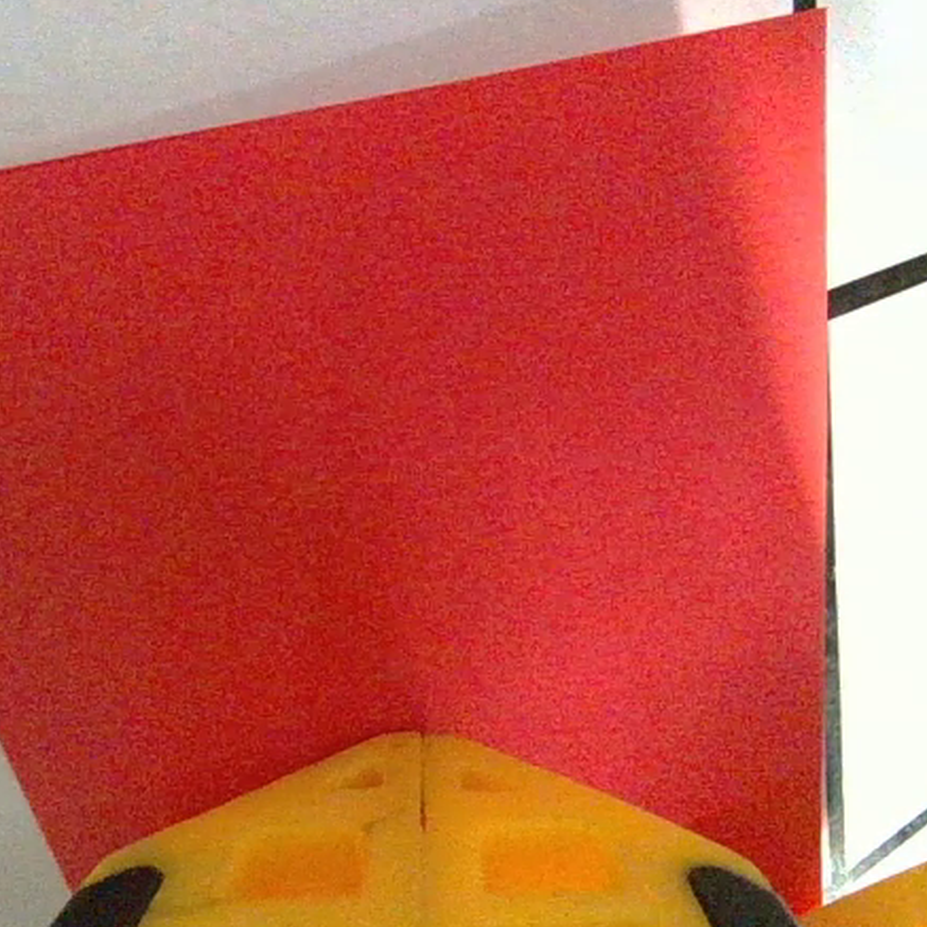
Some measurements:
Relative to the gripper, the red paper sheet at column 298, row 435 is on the left.
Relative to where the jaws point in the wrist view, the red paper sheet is four centimetres up.
